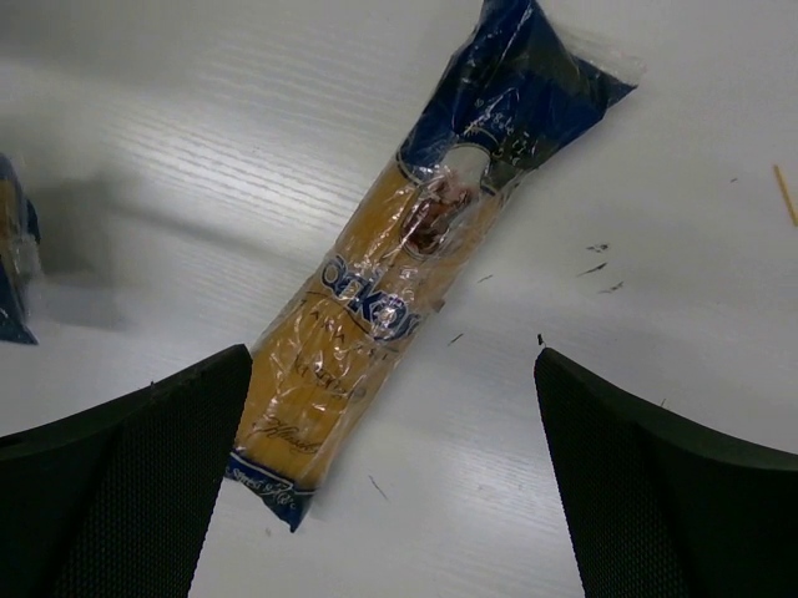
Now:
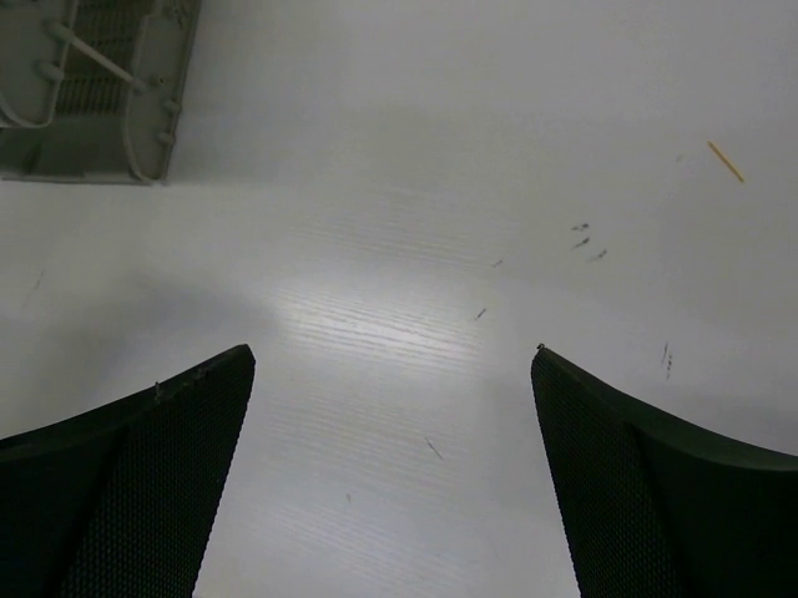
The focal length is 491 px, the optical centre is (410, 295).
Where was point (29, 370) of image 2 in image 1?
out of view
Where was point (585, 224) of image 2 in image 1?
[604, 245]
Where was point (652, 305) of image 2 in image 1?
[658, 357]
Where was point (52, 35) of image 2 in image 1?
out of view
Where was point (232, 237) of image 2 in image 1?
[86, 169]
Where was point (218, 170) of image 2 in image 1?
[51, 44]
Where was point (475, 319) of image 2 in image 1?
[448, 345]
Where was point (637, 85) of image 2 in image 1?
[712, 61]
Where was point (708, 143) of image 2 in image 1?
[773, 167]
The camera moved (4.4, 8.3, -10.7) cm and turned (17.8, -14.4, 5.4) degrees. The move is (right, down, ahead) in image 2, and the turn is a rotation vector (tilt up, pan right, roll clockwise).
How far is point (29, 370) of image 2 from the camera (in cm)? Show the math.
In image 1: out of view, so can't triangulate
Depth ≈ 45.6 cm
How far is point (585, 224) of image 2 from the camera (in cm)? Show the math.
In image 1: (604, 245)
Lens distortion: small
Without the rotation = (604, 245) rotated by (-17.8, 14.4, -5.4) degrees = (771, 376)
Shift in x = 771 − 585 = 186 px
Pixels from centre = 771 − 410 = 361 px
Depth = (focal length × move right − pixels from centre × move ahead) / shift = (491 × 4.4 − 361 × (-10.7)) / 186 = (2160.4 − (-3862.7)) / 186 = 6023.1 / 186 = 32.4 cm
